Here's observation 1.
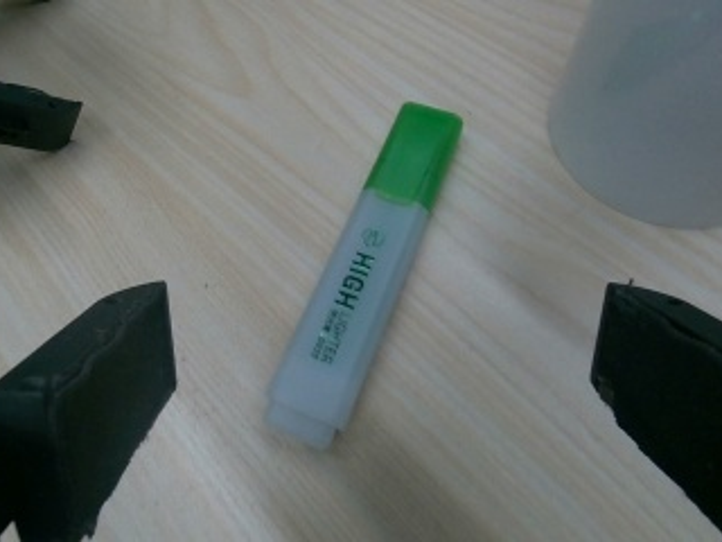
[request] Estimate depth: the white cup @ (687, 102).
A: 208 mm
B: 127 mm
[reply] B
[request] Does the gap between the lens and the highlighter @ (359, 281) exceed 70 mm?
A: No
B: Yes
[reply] B
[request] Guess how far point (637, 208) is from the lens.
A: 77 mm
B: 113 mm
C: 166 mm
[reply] C
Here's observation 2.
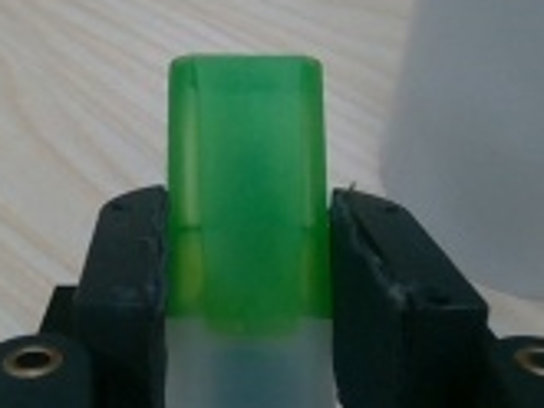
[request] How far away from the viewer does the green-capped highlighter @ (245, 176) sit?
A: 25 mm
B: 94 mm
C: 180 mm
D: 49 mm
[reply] B
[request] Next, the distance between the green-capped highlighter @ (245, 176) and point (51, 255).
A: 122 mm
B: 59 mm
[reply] A
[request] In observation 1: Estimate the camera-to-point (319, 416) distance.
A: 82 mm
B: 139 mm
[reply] B
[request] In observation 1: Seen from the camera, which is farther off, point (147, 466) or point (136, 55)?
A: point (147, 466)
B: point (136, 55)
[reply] B
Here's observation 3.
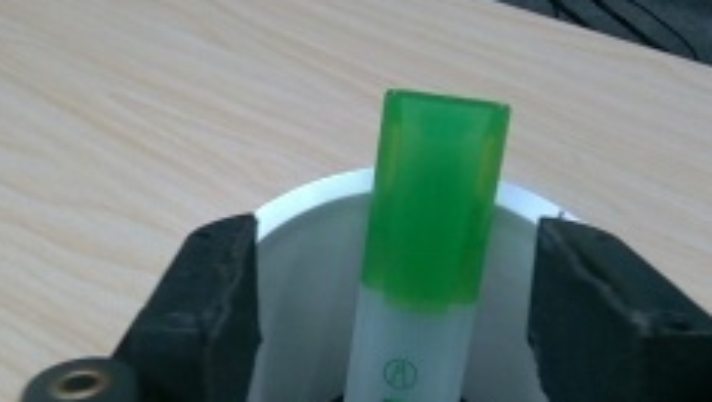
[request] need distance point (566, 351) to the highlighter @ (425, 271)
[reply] 22 mm.
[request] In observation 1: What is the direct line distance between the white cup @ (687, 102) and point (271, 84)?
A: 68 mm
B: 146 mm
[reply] B
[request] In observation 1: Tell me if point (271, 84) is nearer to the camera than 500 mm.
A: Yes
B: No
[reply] A
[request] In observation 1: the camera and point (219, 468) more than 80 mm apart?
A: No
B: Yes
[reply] B
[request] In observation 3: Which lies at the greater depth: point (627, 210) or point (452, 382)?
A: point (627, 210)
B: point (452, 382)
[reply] A
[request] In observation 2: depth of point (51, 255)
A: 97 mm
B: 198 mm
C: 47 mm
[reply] B
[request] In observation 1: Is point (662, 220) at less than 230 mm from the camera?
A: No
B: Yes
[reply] B
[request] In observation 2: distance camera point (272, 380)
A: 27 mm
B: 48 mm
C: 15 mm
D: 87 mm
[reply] D
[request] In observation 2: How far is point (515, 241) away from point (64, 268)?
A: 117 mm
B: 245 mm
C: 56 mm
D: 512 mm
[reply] A
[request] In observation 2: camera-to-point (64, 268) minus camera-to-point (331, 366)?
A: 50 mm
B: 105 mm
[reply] B
